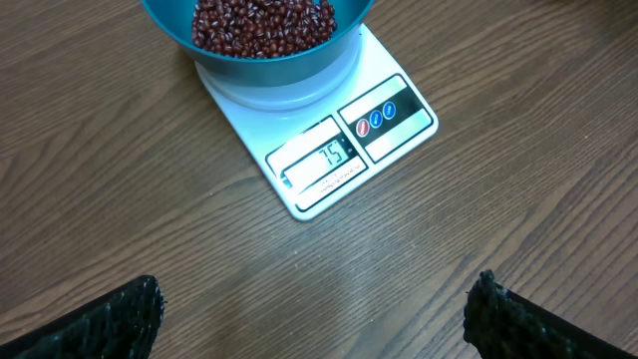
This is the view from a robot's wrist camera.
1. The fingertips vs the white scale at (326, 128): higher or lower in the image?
In the image, the fingertips appear lower than the white scale at (326, 128).
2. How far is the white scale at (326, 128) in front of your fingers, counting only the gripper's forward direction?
19.2 cm or so.
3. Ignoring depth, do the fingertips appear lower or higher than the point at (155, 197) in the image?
The fingertips are lower in the image.
